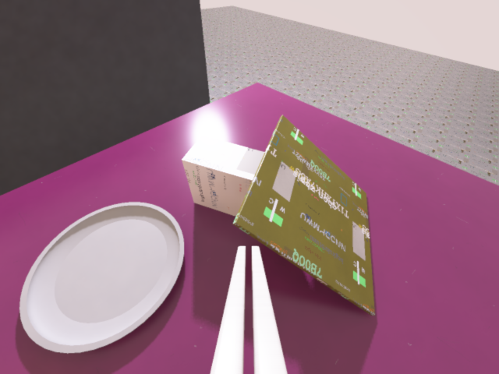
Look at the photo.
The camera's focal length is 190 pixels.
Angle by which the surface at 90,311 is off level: 0°
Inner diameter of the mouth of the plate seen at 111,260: 5.3 inches
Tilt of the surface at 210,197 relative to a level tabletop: 90°
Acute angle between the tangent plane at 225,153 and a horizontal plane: 0°
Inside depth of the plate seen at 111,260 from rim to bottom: 0.3 inches
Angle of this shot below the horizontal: 50°
